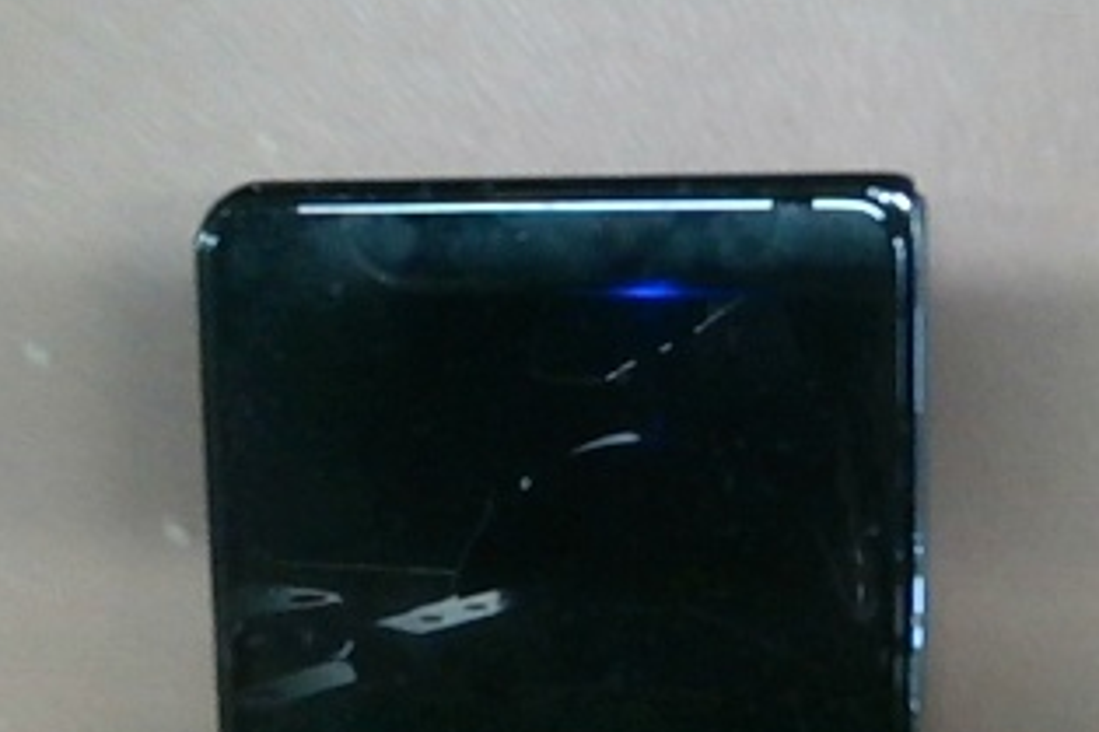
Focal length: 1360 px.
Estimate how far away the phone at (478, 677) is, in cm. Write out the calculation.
Real size ≈ 7.0 cm
Edge pixels: (218, 682), (918, 671)
Apparent size = sqrt((918 - 218)^2 + (682 - 671)^2) = 700 px
Distance from the camera = focal length * real size / apparent size = 1360 * 7.0 / 700 = 13.6 cm
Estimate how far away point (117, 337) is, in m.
0.146
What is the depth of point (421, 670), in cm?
13.5
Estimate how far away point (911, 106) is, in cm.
14.3
